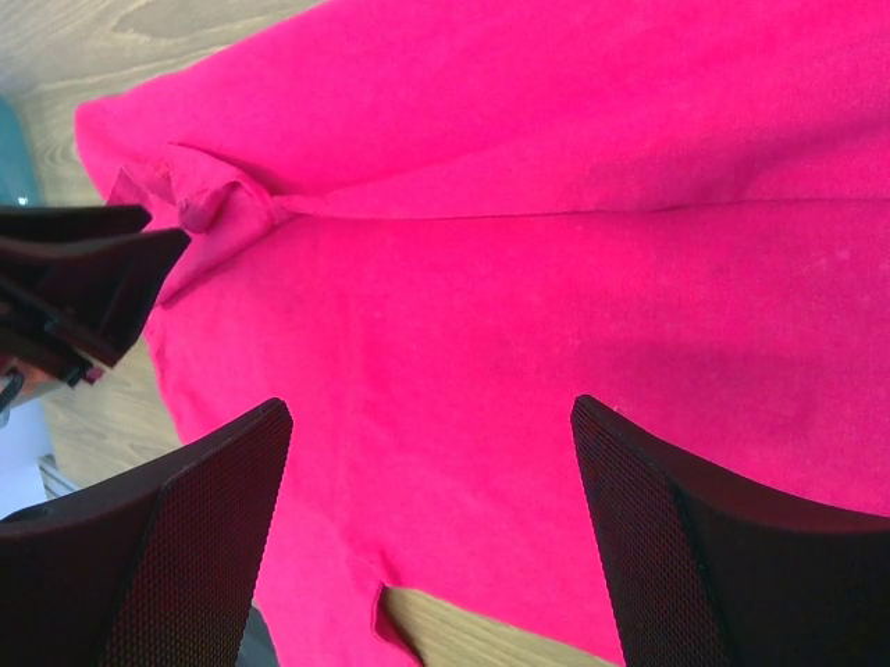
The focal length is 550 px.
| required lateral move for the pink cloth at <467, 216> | right |
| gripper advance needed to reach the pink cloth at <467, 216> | 0.123m |
